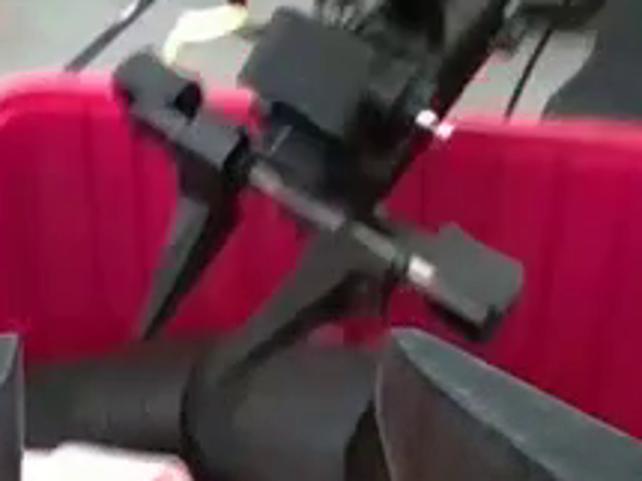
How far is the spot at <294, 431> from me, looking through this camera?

It's about 49.6 cm away.

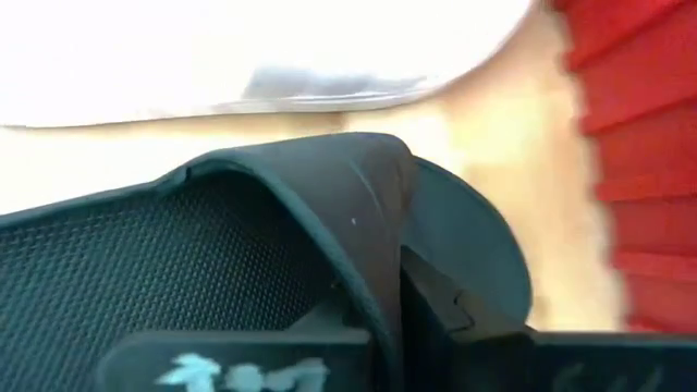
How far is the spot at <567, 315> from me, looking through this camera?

It's about 15.6 cm away.

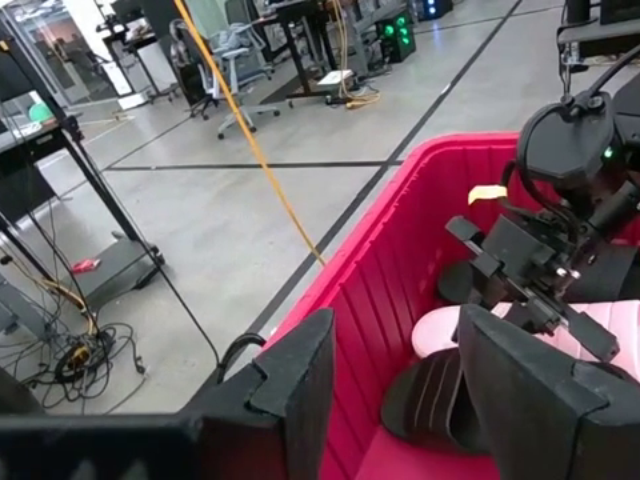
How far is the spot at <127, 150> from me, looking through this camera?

It's about 514.0 cm away.

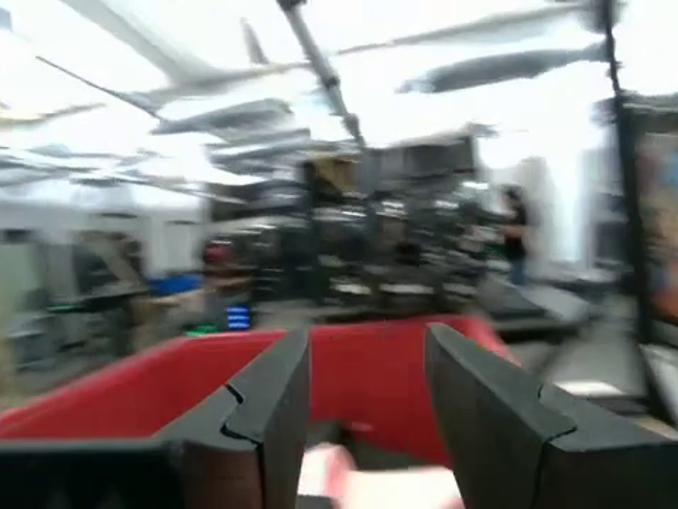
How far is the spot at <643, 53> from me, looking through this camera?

It's about 395.4 cm away.

